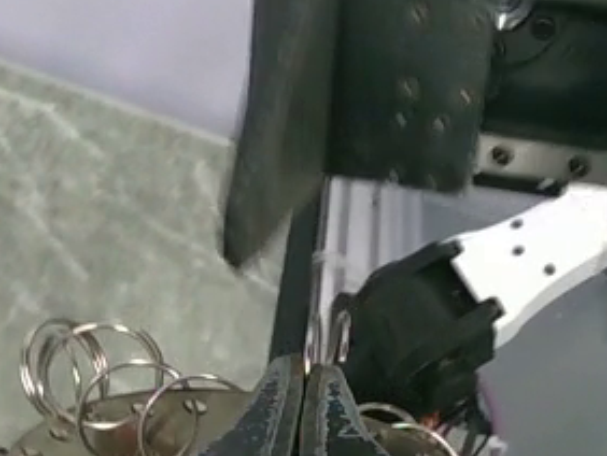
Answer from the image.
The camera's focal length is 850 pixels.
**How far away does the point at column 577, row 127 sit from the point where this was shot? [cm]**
From the lens, the point at column 577, row 127 is about 21.6 cm away.

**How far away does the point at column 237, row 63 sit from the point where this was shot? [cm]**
From the lens, the point at column 237, row 63 is about 74.9 cm away.

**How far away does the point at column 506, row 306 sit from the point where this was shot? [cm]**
From the lens, the point at column 506, row 306 is about 49.0 cm away.

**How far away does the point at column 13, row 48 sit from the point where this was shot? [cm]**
From the lens, the point at column 13, row 48 is about 76.0 cm away.

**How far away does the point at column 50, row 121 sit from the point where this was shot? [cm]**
From the lens, the point at column 50, row 121 is about 69.0 cm away.

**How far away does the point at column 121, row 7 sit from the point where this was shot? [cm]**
From the lens, the point at column 121, row 7 is about 72.4 cm away.

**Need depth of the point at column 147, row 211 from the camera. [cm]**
The point at column 147, row 211 lies at roughly 66.2 cm from the camera.

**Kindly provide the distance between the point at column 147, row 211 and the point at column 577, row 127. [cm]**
The point at column 577, row 127 lies at a distance from the point at column 147, row 211 of about 48.5 cm.

